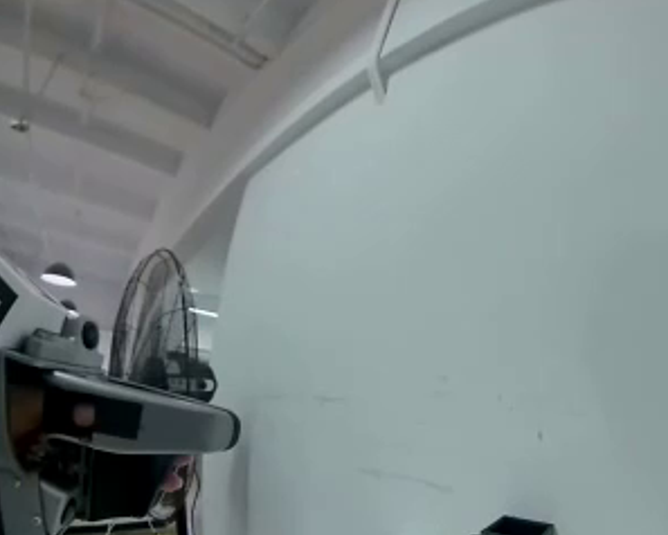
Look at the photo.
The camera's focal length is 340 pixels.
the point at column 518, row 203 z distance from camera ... 621mm.
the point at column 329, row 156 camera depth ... 1393mm.
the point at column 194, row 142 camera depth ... 4531mm.
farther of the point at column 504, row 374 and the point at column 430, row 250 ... The point at column 430, row 250.
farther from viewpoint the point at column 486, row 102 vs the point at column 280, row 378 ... The point at column 280, row 378.
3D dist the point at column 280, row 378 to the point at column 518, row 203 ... 902mm.
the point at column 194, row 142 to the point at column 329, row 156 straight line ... 3766mm.
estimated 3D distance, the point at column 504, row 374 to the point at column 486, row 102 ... 695mm.
